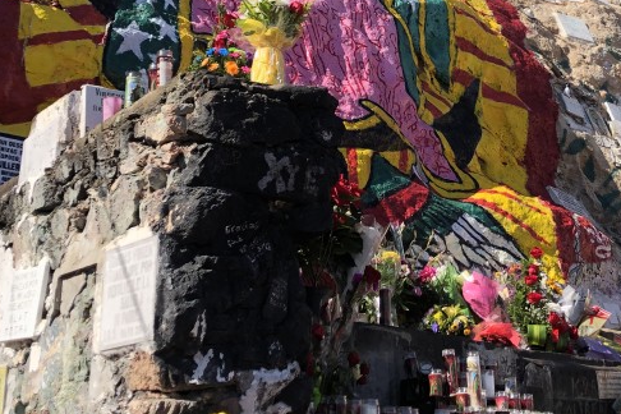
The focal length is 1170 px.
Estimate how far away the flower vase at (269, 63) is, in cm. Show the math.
Opposite edges: (267, 45), (267, 85)
Physical span ≈ 21.1 cm
Apparent span = 85 - 45 = 40 px
Depth = focal length × physical span / apparent span = 1170 × 21.1 / 40 = 617.2 cm
